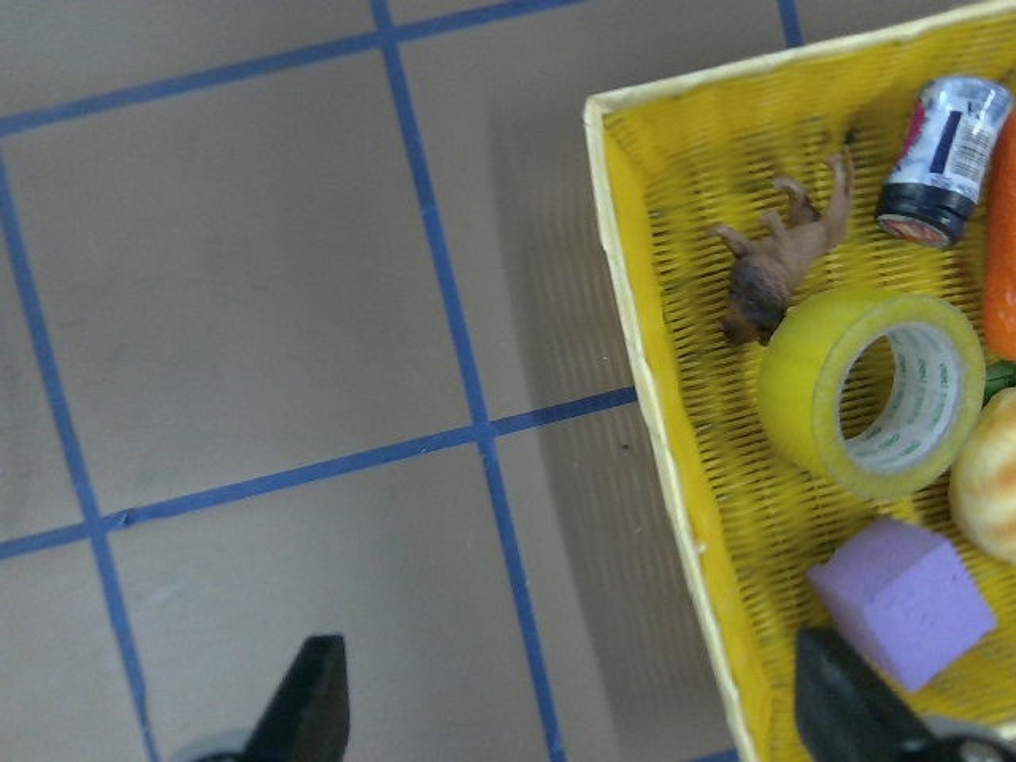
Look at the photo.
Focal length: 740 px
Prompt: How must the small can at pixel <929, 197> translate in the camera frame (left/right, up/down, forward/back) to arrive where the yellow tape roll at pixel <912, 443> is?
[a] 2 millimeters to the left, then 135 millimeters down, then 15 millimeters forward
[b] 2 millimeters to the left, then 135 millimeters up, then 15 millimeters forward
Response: a

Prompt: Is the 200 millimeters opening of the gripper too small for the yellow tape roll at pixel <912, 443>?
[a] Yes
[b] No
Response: b

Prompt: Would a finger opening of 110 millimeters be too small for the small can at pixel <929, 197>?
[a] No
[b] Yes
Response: a

